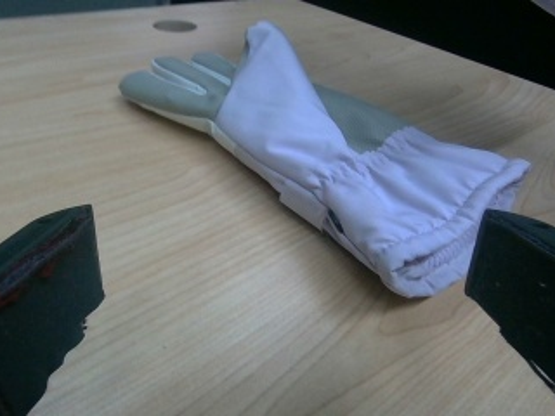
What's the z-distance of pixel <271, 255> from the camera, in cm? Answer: 17.2 cm.
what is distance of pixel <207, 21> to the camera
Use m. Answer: About 0.451 m from the camera.
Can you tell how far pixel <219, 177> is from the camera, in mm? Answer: Approximately 212 mm.
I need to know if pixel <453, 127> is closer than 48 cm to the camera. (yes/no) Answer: Yes.
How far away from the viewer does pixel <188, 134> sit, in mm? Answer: Its depth is about 245 mm.
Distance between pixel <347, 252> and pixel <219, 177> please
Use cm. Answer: 8.3 cm
